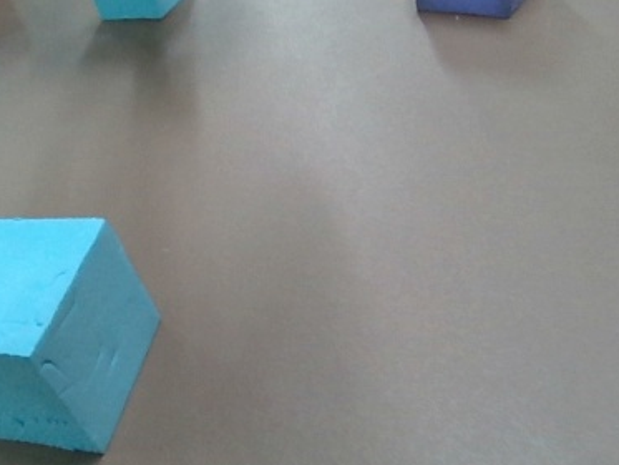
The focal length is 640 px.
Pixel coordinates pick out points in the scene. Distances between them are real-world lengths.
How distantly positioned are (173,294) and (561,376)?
15.3 centimetres

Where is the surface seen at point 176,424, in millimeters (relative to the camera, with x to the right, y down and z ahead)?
(-48, 69, 224)

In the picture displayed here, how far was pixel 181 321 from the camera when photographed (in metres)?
0.259

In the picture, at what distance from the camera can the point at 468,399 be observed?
214 mm

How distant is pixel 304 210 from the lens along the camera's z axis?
11.72 inches

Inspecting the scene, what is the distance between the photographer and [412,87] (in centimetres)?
35.7

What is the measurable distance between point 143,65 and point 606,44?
0.920 ft

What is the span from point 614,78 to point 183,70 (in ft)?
0.818

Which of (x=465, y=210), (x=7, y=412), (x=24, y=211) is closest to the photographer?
(x=7, y=412)

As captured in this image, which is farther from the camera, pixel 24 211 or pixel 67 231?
pixel 24 211

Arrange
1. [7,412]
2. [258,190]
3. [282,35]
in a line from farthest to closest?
[282,35], [258,190], [7,412]

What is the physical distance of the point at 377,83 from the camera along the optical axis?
365 millimetres

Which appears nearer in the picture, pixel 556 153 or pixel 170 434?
pixel 170 434

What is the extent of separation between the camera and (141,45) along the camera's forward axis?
456mm

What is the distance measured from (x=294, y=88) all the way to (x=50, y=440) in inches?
9.36

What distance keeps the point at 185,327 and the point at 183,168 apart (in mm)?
110

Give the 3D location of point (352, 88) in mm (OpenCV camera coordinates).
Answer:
(23, -80, 366)

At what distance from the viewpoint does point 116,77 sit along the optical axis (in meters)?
0.428

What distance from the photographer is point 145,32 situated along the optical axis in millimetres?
471

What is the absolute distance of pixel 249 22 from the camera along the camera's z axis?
1.479 ft

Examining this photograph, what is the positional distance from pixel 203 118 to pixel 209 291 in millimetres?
137

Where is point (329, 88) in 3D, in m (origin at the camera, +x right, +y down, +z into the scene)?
(0.011, -0.081, 0.370)

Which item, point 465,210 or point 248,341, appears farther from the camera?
point 465,210
